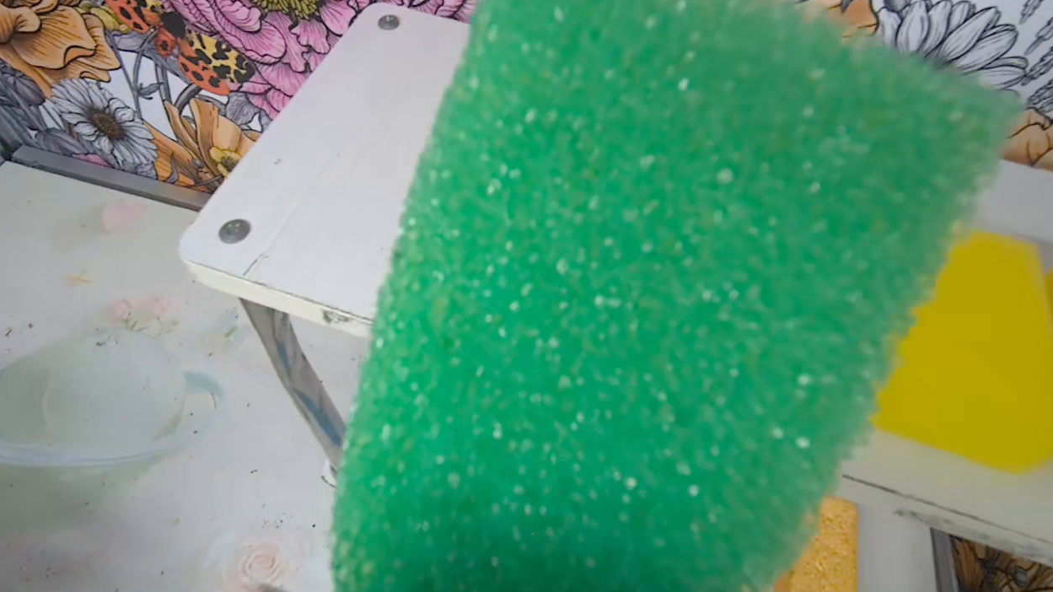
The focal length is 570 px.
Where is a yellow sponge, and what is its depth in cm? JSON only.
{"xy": [979, 398], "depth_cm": 19.4}
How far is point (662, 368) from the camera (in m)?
0.070
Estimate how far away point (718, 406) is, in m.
0.070
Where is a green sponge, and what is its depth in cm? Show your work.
Position in the image: (697, 184)
Edges: (382, 294), (829, 489)
Apparent span = √((829 - 382)² + (489 - 294)²) = 488 px
Actual span ≈ 6.2 cm
Depth = focal length × actual span / apparent span = 570 × 6.2 / 488 = 7.2 cm
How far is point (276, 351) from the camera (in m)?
0.299
